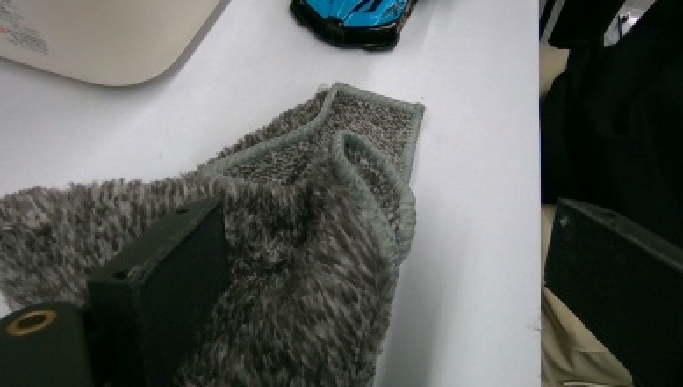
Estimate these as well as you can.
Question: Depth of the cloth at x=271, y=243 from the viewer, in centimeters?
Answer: 13.5

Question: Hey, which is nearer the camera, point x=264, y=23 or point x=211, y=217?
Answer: point x=211, y=217

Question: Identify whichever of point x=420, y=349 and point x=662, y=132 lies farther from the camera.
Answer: point x=662, y=132

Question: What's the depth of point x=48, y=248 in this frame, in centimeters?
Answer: 10.9

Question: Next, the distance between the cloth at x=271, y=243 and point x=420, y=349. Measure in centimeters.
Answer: 7.4

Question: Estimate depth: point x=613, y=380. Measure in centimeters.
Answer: 26.0

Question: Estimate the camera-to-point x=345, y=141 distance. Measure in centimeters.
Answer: 13.6

